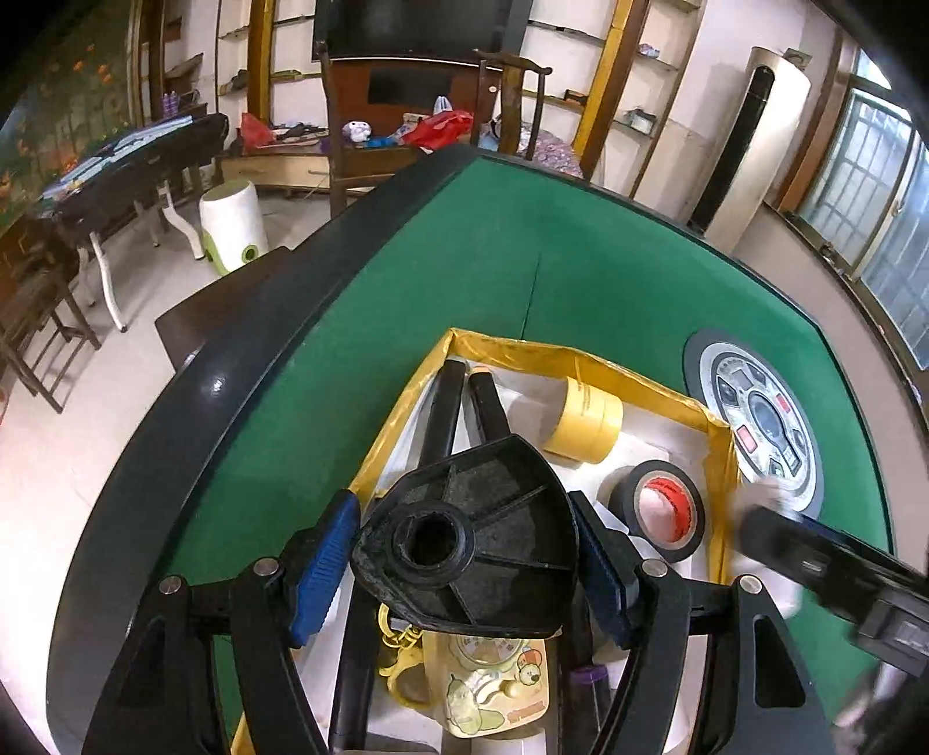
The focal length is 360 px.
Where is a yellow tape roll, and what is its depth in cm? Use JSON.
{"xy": [582, 419], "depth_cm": 16.2}
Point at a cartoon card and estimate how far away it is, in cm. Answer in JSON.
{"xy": [493, 686], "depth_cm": 9.7}
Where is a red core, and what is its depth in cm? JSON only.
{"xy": [662, 510], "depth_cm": 16.4}
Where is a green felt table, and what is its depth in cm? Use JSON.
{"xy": [464, 261], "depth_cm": 28.7}
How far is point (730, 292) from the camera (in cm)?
39.2
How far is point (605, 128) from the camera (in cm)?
143.9
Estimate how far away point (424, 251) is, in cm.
28.6
